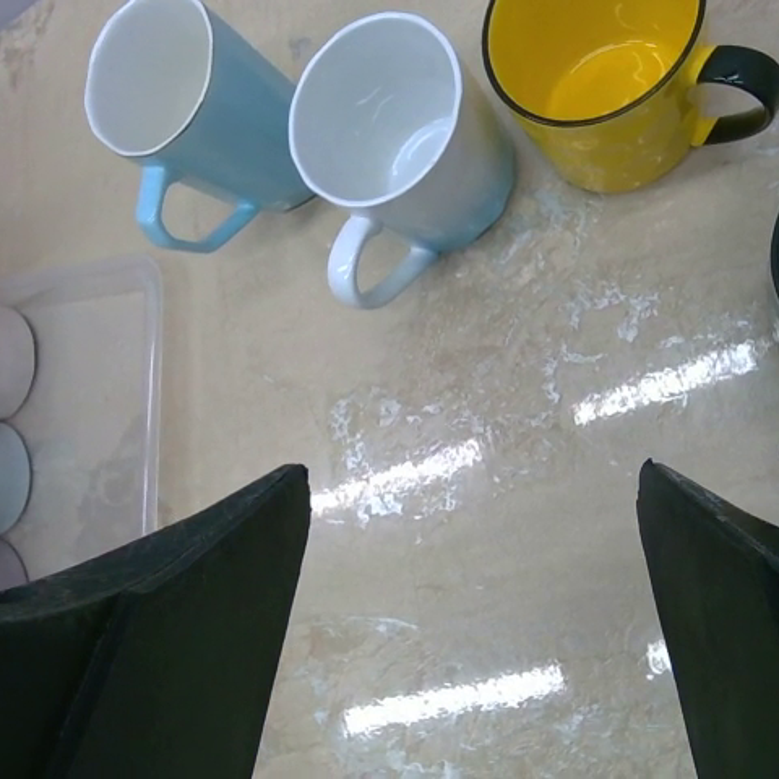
Trimming one side off the image so that the light blue mug is cut out, which side goes, the right or left?
[A] right
[B] left
Answer: B
To tap the light blue mug on the edge nearest to the gripper, which edge should the gripper aim for, left or right as seen by the camera?
[A] right
[B] left
Answer: A
